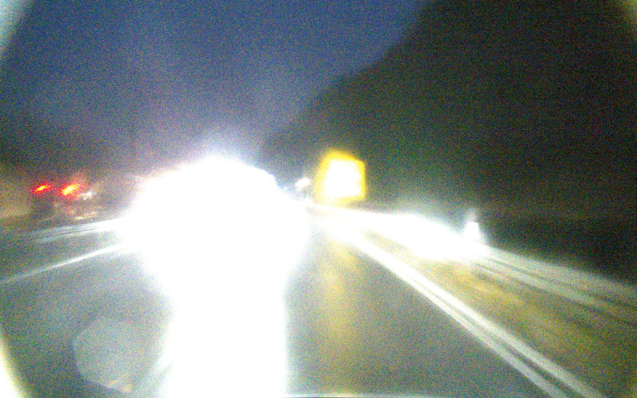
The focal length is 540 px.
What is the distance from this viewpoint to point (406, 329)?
21.2 feet

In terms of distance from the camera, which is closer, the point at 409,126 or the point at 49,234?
the point at 409,126

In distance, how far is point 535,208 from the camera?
531 inches

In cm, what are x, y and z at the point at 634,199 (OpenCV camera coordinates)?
(601, 7, 1037)

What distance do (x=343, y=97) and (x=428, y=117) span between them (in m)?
19.9

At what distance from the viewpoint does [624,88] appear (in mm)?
12628

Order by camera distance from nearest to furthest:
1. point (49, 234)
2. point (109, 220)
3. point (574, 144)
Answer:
point (574, 144) < point (49, 234) < point (109, 220)

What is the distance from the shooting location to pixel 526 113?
1656 centimetres

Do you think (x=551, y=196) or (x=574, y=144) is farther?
(x=574, y=144)

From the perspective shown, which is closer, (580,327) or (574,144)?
(580,327)

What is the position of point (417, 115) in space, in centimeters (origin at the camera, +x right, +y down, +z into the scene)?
(441, -360, 2522)

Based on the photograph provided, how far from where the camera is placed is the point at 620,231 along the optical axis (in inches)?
383

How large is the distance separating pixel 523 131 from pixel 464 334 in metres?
11.1

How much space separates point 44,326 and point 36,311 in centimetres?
133

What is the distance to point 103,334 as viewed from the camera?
19.9ft

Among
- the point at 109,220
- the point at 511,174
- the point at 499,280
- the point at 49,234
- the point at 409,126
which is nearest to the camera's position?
the point at 499,280

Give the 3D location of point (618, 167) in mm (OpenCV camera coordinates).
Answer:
(6649, -596, 12070)

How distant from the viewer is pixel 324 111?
44.5m

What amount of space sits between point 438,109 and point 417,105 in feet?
7.78

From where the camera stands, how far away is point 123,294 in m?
8.50

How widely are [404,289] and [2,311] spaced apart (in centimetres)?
617

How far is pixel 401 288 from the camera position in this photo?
927 centimetres

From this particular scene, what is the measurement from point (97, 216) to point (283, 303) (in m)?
31.3
